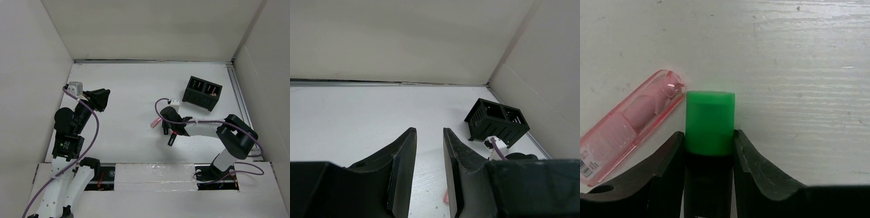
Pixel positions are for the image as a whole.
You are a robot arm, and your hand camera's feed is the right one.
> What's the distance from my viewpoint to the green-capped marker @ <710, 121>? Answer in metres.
Approx. 0.129 metres.
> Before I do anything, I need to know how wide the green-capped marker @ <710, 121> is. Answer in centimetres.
Approx. 2.4 centimetres.
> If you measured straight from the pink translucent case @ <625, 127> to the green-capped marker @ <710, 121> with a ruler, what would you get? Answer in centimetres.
Approx. 5.7 centimetres.
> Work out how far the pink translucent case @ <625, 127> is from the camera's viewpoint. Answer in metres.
Approx. 0.156 metres.
